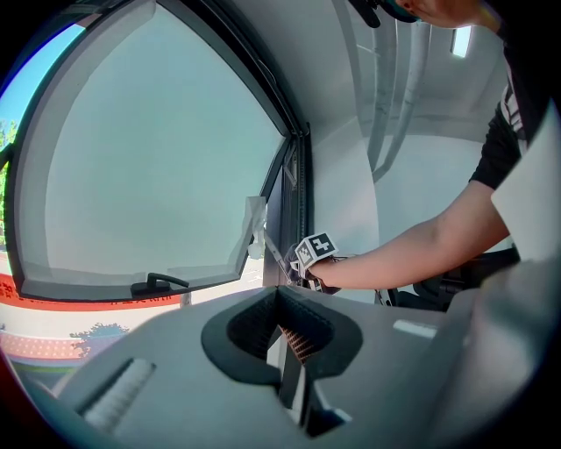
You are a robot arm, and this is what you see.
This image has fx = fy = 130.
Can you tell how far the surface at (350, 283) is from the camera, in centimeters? Roughly 26.3 centimeters.
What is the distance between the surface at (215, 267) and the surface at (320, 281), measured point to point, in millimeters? They're about 418 millimeters apart.
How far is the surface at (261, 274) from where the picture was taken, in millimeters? 675 millimeters, roughly.
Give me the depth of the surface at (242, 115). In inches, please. Looks like 15.8 inches.
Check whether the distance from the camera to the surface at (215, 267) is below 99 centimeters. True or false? True.
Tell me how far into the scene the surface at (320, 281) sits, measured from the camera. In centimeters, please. Roughly 33.1 centimeters from the viewpoint.
